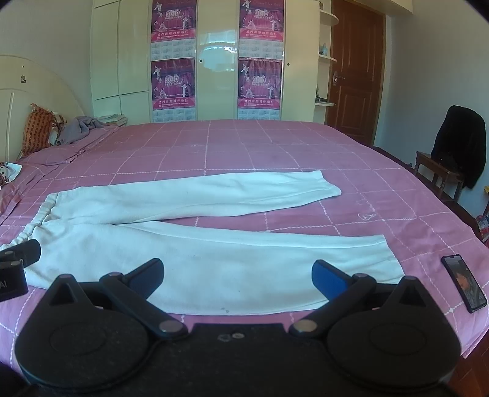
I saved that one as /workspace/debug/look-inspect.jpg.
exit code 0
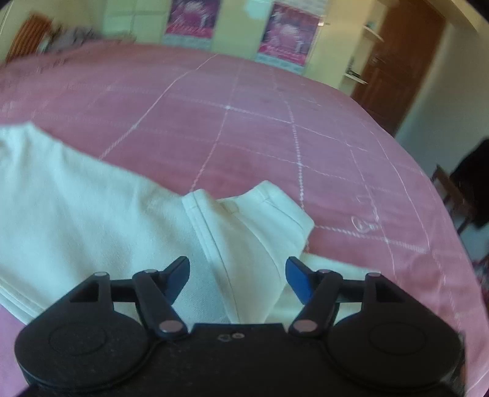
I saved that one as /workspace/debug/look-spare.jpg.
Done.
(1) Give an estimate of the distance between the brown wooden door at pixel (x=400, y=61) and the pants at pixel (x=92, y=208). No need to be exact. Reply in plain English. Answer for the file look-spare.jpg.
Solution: Around 2.88 metres, point to point.
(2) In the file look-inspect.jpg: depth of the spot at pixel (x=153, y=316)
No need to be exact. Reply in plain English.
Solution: Maybe 0.06 metres.
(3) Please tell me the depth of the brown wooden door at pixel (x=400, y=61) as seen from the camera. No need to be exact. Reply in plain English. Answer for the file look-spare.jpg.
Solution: Approximately 1.65 metres.
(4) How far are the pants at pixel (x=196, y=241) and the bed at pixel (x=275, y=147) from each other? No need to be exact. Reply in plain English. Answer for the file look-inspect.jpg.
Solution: They're about 0.63 metres apart.
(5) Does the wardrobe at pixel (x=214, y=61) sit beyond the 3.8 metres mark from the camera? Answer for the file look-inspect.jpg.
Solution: no
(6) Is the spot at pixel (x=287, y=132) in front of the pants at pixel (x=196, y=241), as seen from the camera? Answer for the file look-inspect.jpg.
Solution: no
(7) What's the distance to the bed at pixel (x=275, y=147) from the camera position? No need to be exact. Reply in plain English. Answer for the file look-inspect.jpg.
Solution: Its depth is about 0.92 metres.
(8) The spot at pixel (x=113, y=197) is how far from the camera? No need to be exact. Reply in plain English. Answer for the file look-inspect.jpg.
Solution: Its depth is about 0.56 metres.
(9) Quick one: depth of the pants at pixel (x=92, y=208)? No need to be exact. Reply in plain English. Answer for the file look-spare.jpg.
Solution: Maybe 0.22 metres.
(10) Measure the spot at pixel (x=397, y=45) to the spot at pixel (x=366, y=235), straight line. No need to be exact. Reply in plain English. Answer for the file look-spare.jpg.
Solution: approx 2.61 metres
